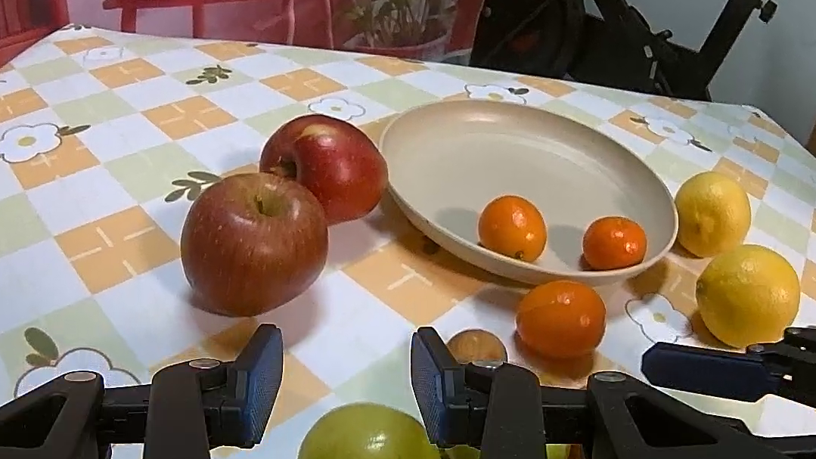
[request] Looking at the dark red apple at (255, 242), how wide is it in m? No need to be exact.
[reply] approx. 0.06 m
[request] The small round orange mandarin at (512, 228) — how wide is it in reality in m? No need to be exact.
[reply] approx. 0.04 m
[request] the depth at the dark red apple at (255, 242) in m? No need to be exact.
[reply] approx. 0.23 m
